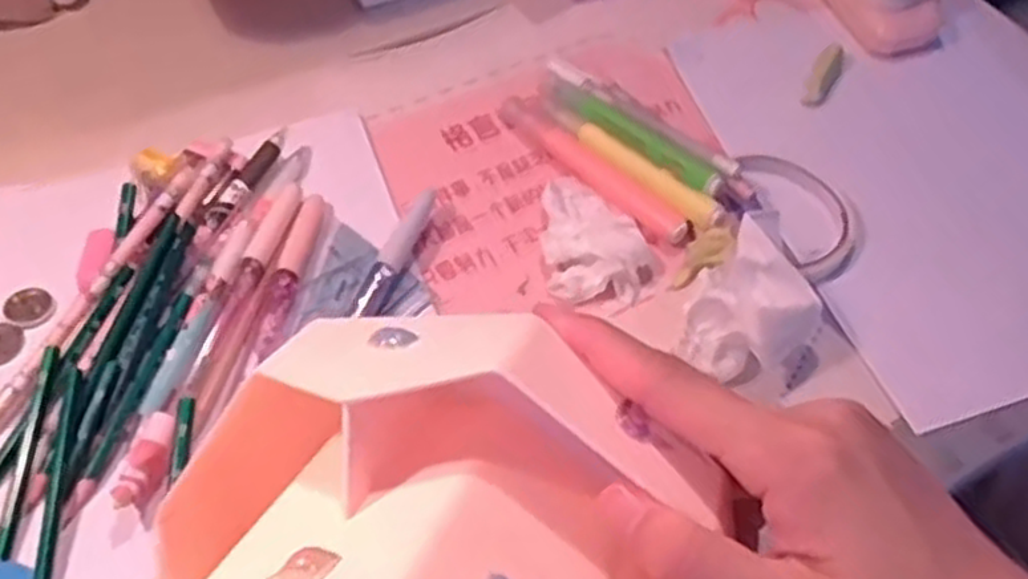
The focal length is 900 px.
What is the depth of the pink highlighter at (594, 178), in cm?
50.2
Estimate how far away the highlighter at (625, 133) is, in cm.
51.5
